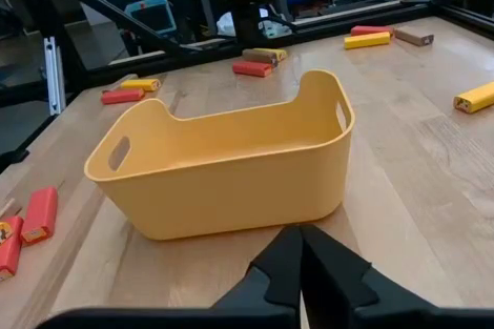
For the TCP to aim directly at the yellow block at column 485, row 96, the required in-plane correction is 21.5 cm to the right and 1.2 cm up.
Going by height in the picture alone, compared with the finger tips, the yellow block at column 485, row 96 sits higher.
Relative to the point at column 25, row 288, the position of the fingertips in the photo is higher.
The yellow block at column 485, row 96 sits 35.1 cm from the camera.
